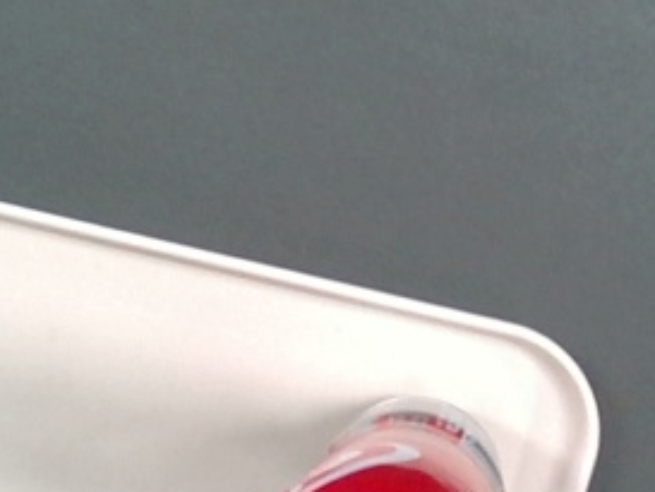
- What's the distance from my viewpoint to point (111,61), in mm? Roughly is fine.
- The distance between the lens and point (111,61) is 283 mm.
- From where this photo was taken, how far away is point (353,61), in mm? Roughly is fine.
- The range from the camera to point (353,61) is 278 mm.
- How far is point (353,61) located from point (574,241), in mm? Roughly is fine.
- The distance of point (353,61) from point (574,241) is about 85 mm.
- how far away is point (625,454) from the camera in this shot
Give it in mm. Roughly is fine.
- Along the camera's viewing axis, point (625,454) is 281 mm out.
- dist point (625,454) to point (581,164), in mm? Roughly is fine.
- Point (581,164) lies at a distance from point (625,454) of about 92 mm.
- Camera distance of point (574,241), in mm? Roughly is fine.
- Point (574,241) appears at a camera distance of 277 mm.
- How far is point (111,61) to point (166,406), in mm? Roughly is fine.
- The direct distance between point (111,61) and point (166,406) works out to 104 mm.
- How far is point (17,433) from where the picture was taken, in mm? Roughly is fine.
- The range from the camera to point (17,433) is 292 mm.
